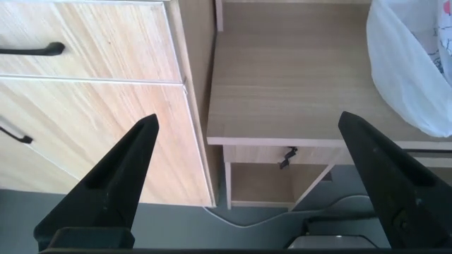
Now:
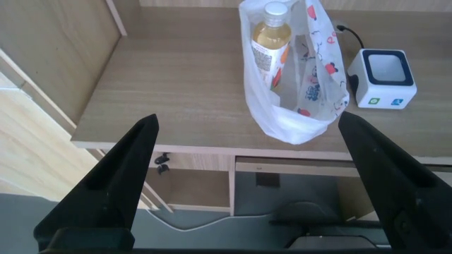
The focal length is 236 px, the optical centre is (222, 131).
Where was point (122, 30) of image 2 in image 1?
[220, 26]
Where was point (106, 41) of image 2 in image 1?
[211, 37]
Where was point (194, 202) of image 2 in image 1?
[257, 198]
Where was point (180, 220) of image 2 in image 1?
[239, 217]
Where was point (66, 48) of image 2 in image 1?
[201, 43]
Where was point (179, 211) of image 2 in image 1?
[237, 207]
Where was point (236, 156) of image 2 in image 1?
hidden
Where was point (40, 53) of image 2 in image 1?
[194, 48]
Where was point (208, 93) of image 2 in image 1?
[327, 88]
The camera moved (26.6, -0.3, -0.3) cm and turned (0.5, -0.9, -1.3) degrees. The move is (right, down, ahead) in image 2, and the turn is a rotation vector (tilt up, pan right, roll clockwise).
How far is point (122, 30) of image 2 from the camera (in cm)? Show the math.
In image 1: (220, 26)
Lens distortion: small
Without the rotation = (220, 26) rotated by (-0.5, 0.9, 1.3) degrees = (226, 28)
Disparity in x = 226 − 122 = 104 px
Pixels from centre = 226 − 222 = 4 px
Depth = (focal length × move right − pixels from centre × move ahead) ÷ disparity = (236 × 26.6 − 4 × (-0.3)) ÷ 104 = (6277.6 − (-1.2)) ÷ 104 = 6278.8 ÷ 104 = 60.4 cm
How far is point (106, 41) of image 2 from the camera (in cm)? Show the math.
In image 1: (211, 37)
Lens distortion: small
Without the rotation = (211, 37) rotated by (-0.5, 0.9, 1.3) degrees = (217, 39)
Disparity in x = 217 − 106 = 111 px
Pixels from centre = 217 − 222 = -5 px
Depth = (focal length × move right − pixels from centre × move ahead) ÷ disparity = (236 × 26.6 − (-5) × (-0.3)) ÷ 111 = (6277.6 − 1.5) ÷ 111 = 6276.1 ÷ 111 = 56.5 cm
